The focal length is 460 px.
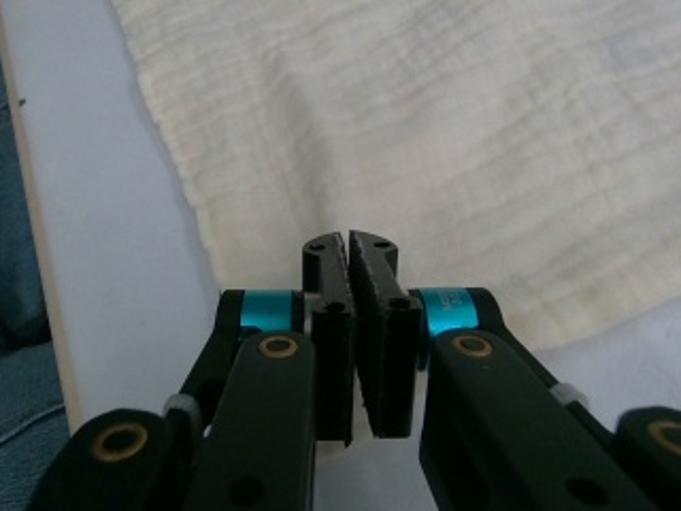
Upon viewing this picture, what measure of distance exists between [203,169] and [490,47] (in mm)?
104

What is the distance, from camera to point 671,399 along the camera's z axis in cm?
11.0

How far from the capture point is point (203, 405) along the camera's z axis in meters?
0.07

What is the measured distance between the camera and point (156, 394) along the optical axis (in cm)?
11.0

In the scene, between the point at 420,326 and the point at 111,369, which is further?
the point at 111,369

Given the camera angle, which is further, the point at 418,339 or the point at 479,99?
the point at 479,99

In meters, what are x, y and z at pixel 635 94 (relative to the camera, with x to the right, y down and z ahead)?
(0.090, -0.049, 0.150)

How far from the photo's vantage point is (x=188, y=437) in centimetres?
6.4

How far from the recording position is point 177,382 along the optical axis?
111 mm

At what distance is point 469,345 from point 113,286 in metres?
0.10

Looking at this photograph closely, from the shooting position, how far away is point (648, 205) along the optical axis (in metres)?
0.13

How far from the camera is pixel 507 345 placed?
7.1cm

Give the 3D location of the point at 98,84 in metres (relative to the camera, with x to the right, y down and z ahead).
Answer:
(-0.086, -0.061, 0.158)

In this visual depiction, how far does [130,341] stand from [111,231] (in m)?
0.04

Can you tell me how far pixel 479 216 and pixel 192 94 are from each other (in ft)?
0.33

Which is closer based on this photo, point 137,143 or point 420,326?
point 420,326

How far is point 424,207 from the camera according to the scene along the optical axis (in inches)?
5.21

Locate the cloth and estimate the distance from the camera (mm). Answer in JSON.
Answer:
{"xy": [505, 128], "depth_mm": 145}
